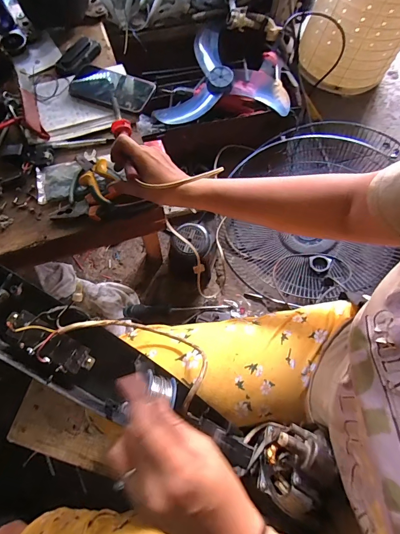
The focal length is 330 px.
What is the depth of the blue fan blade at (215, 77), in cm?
86.8
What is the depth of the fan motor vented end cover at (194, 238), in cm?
74.0
